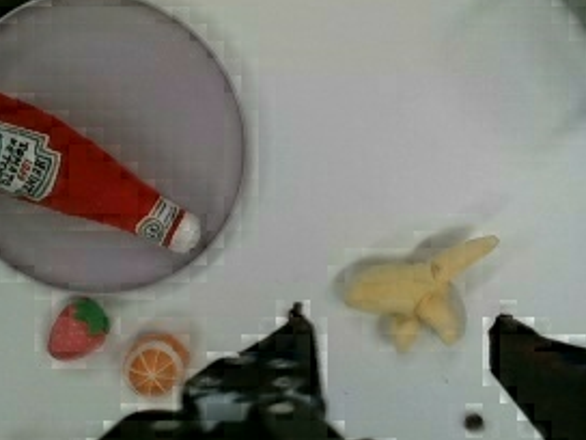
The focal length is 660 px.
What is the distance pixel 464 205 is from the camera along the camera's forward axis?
582mm

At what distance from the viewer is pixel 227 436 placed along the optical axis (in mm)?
109

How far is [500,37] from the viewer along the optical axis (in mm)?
587

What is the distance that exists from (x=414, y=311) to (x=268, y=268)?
131 mm

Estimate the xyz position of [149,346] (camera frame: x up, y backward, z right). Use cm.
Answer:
(-10.7, -56.3, -12.2)

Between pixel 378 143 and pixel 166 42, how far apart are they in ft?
0.663

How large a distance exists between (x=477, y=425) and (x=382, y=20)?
36.2 cm

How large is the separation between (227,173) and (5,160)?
0.177 meters

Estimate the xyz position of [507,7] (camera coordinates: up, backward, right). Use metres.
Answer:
(0.185, -0.588, 0.187)

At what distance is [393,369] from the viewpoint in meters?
0.578

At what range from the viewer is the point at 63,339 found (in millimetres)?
554

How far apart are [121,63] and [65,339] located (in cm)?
23.9

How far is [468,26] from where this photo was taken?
0.586 metres

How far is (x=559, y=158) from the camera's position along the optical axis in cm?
58.6

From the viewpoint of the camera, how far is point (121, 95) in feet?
1.865

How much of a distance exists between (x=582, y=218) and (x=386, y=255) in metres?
0.174

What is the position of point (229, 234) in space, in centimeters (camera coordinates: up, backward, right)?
(-1.2, -57.7, -5.5)

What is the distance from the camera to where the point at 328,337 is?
57.6 centimetres
